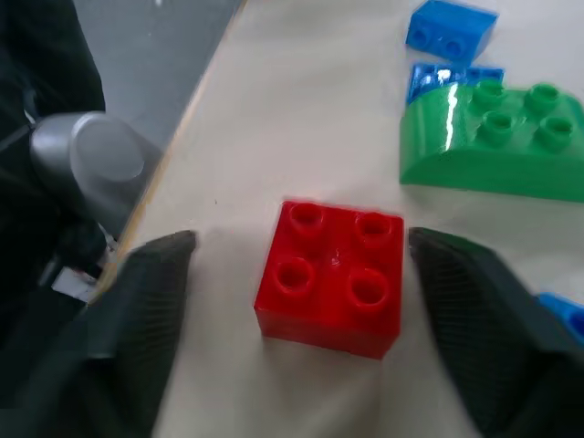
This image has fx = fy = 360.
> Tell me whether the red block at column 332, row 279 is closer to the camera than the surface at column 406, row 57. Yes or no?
Yes
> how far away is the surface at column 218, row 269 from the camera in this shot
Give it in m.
0.103 m
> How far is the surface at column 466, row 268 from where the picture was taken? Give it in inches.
2.9 in
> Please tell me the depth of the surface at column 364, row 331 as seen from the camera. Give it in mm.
73 mm
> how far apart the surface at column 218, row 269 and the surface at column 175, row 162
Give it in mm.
46 mm
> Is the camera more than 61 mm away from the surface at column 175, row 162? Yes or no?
Yes
